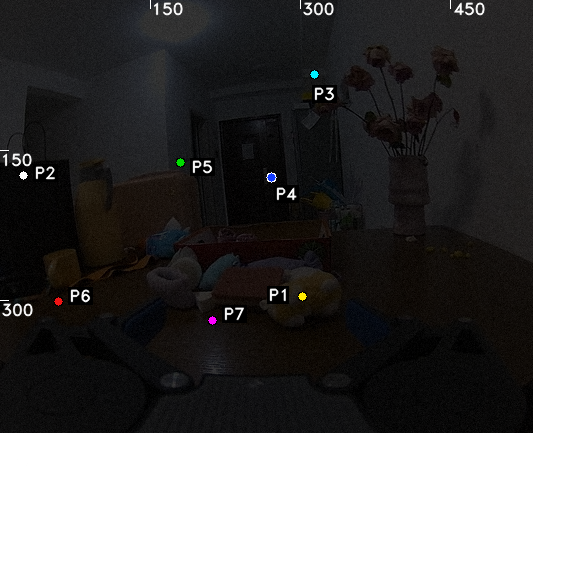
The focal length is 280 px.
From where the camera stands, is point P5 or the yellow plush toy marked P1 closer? the yellow plush toy marked P1
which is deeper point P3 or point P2 point P3
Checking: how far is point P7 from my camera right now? ~0.361m
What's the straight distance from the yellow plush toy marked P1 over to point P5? ~3.252m
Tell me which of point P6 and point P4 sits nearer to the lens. point P6
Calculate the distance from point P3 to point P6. ~4.054m
